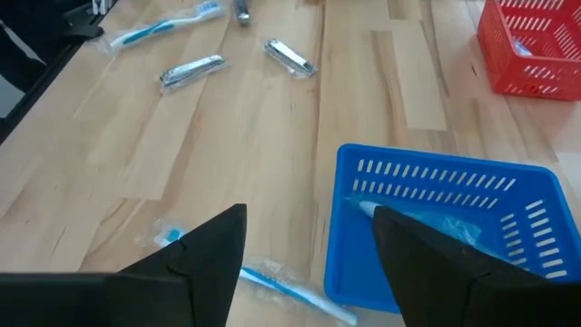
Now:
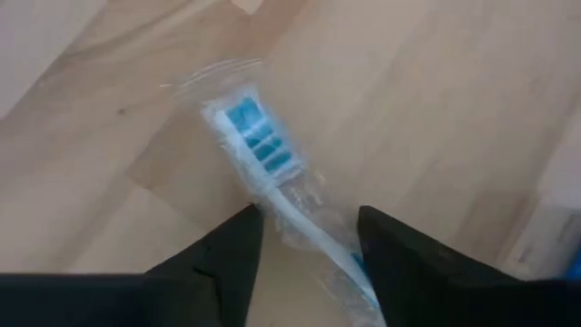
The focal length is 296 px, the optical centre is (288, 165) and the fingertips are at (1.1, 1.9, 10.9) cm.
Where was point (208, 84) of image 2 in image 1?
[153, 231]
